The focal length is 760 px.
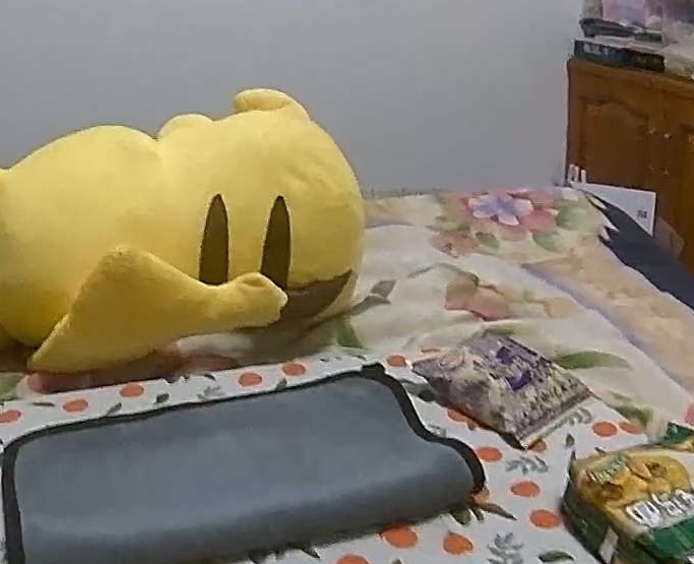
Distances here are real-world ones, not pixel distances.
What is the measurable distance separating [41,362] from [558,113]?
1798mm

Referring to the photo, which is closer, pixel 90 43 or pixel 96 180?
pixel 96 180

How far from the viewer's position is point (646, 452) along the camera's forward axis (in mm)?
494

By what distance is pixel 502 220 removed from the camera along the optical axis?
1.17m

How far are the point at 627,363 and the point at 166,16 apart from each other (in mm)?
1354

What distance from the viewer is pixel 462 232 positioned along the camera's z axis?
112.8cm

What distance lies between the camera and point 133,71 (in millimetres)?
1697

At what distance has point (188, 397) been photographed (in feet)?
2.04

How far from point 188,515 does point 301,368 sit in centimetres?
25.5

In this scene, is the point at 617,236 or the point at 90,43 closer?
the point at 617,236

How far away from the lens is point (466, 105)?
6.603 feet

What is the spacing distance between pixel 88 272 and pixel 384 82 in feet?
4.59

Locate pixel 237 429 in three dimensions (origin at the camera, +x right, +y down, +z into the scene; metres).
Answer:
(-0.082, 0.110, 0.553)

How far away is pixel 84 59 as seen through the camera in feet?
5.40

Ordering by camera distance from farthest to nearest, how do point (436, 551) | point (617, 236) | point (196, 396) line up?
point (617, 236)
point (196, 396)
point (436, 551)

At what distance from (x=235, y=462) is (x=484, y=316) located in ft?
1.43

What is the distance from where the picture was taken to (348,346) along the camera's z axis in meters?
0.79

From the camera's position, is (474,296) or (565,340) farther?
(474,296)

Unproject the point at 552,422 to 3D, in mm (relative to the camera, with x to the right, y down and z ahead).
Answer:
(172, 107, 603)

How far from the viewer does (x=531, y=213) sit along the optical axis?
1.19 meters

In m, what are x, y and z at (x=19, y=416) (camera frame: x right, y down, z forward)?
(-0.271, 0.106, 0.580)

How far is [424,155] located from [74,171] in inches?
56.25

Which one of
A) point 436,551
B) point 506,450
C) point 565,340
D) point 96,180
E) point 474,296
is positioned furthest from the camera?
point 474,296
